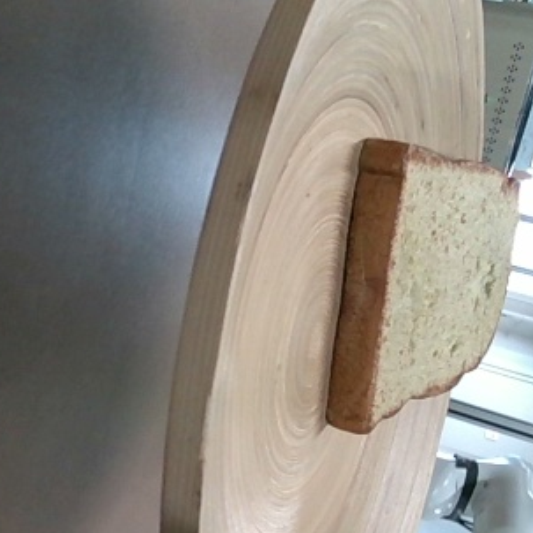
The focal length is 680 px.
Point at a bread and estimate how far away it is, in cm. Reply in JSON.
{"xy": [421, 285], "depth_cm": 27.6}
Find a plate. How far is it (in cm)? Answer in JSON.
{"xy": [264, 442], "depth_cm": 22.9}
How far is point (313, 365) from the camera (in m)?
0.257
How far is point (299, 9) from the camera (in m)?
0.138
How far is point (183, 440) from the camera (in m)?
0.129
